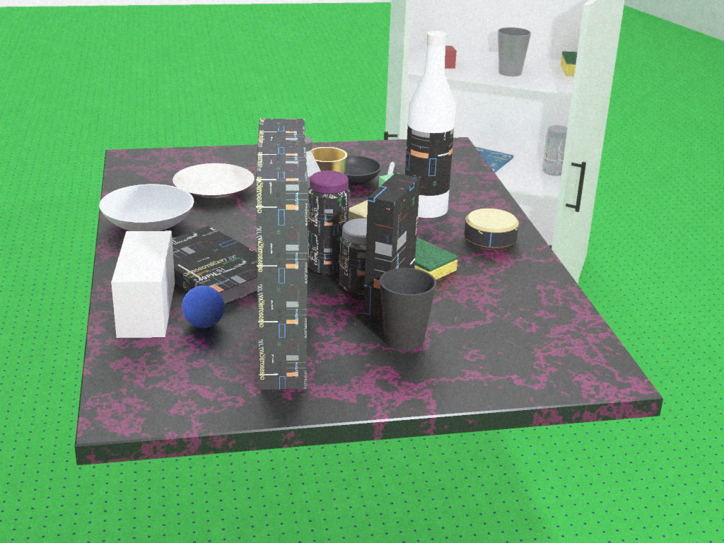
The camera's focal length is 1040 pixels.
[INFO] the cup near (406,308) - width (m): 0.06
[INFO] farther of the can near (491,228) and the box near (282,253): can
[INFO] the box near (282,253) est. width (m): 0.06
[INFO] the can near (491,228) physical width (m): 0.08
[INFO] the cup near (406,308) overall length (m): 0.11
